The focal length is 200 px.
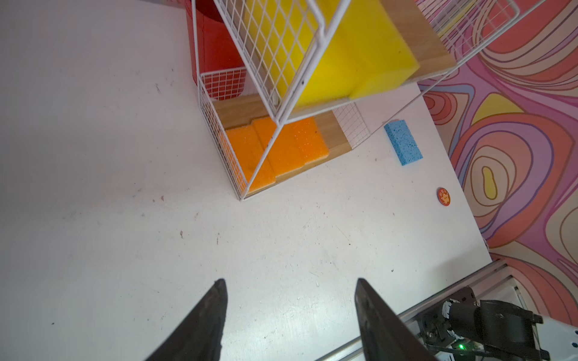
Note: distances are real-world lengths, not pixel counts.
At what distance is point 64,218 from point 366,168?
562mm

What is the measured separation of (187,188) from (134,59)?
0.850 ft

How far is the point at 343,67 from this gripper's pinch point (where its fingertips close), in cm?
15.4

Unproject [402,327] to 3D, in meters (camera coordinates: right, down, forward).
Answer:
(0.036, 0.046, 0.066)

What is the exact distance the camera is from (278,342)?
1.075 feet

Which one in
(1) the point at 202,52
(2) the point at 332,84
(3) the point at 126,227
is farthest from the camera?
(1) the point at 202,52

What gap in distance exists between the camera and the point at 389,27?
19.6cm

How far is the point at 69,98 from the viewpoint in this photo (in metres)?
0.326

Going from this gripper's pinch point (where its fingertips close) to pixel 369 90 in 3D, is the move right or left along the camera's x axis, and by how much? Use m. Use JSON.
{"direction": "right", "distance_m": 0.075}

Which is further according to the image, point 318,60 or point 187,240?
point 187,240

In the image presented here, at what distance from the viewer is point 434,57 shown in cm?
26.9

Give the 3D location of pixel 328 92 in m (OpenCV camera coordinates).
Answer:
(0.031, -0.066, 0.167)

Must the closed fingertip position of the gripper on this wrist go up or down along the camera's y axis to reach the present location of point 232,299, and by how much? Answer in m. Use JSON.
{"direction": "down", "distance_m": 0.133}

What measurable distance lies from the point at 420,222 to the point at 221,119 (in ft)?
1.745

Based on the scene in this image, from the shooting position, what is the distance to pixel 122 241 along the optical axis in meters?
0.296

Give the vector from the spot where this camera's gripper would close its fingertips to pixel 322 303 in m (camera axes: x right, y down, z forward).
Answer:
(0.059, 0.168, 0.278)

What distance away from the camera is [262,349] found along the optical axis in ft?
1.043

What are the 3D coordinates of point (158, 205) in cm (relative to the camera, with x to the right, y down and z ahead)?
(-21.3, 4.2, 32.5)

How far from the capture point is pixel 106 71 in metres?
0.359

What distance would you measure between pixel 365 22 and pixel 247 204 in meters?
0.304

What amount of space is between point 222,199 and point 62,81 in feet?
1.024

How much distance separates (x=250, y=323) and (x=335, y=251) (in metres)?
0.196

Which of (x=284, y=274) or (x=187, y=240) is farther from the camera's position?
(x=284, y=274)

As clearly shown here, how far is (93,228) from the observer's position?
0.288 m

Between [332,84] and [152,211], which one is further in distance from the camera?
[152,211]

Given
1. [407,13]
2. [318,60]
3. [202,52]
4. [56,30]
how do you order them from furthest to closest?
1. [56,30]
2. [202,52]
3. [407,13]
4. [318,60]

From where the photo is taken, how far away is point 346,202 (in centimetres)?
45.9
